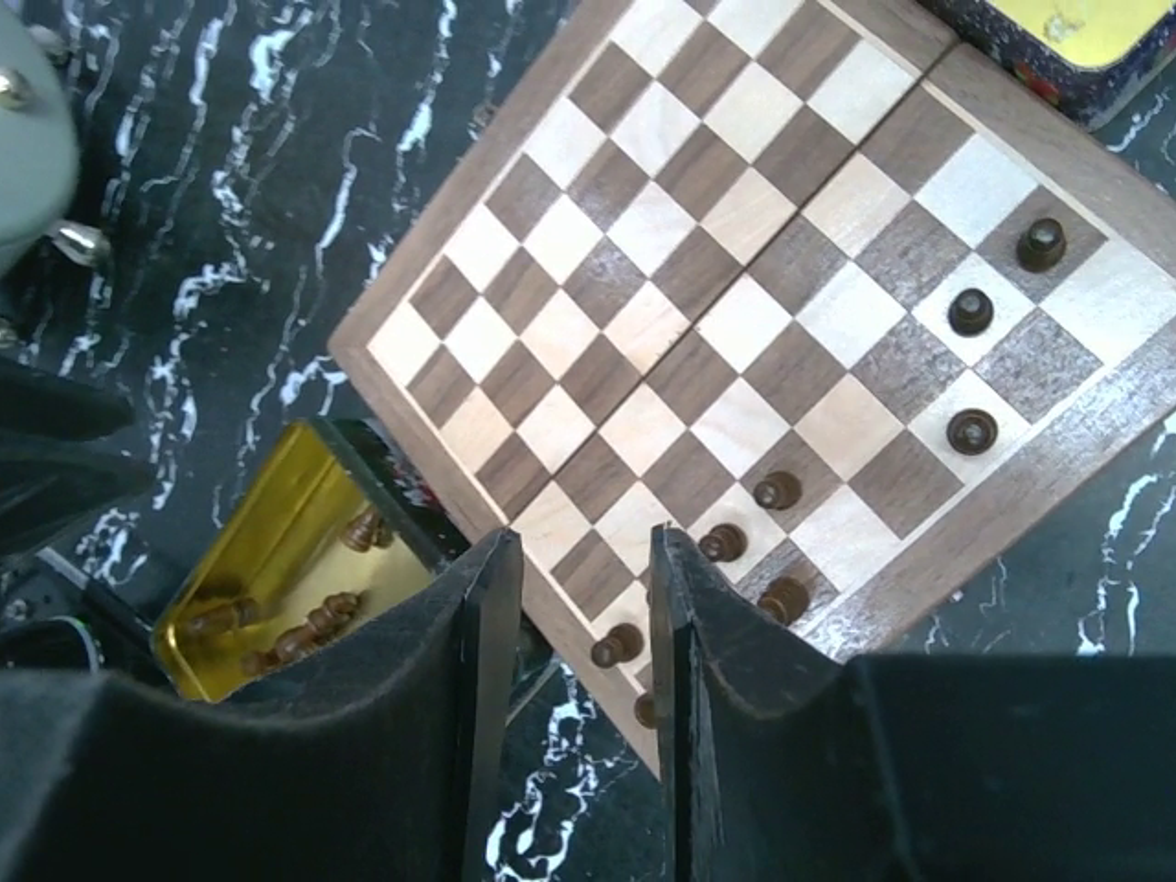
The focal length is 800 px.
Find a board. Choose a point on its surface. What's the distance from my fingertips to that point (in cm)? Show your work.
Where the fingertips would meet: pixel (580, 543), depth ≈ 14.9 cm
Board: pixel (645, 331), depth ≈ 33.8 cm
Ahead = object depth − fingertip depth = 33.8 − 14.9 = 18.9 cm
Right of the fingertips ≈ 1.8 cm
Down from the fingertips ≈ -6.7 cm
Straight-line distance = √(ahead² + right² + down²) = √(18.9² + 1.8² + (-6.7)²) = 20.1 cm
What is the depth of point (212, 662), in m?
0.436
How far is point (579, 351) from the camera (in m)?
0.351
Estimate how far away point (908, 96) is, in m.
0.294
